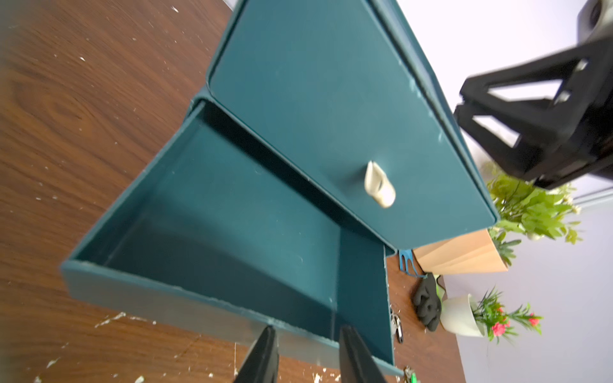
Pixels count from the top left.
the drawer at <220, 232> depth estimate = 14.9 centimeters.
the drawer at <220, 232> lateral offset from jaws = 6.0 centimeters to the left.
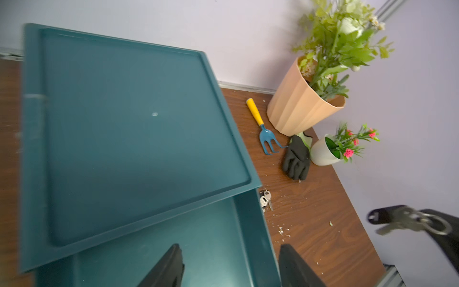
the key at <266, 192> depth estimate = 45.7 centimeters.
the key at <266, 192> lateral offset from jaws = 10.5 centimeters to the right.
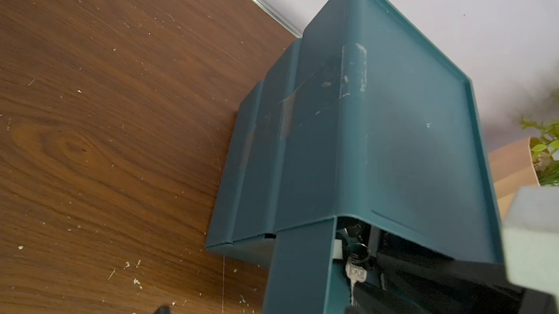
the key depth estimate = 23.1 centimeters.
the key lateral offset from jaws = 8.5 centimeters to the right.
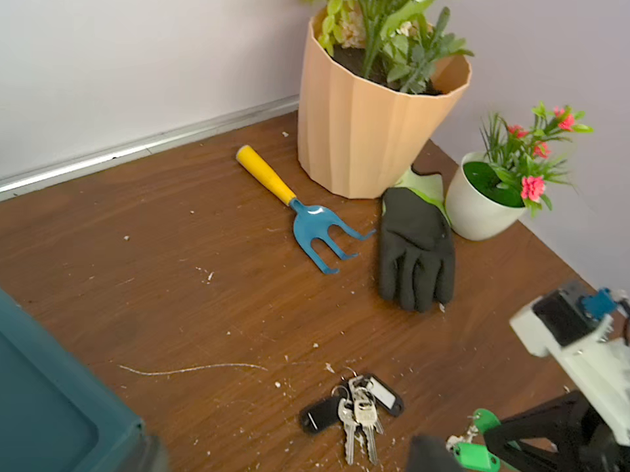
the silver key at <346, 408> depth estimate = 42.6 centimeters.
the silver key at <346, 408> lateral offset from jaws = 6.0 centimeters to the right.
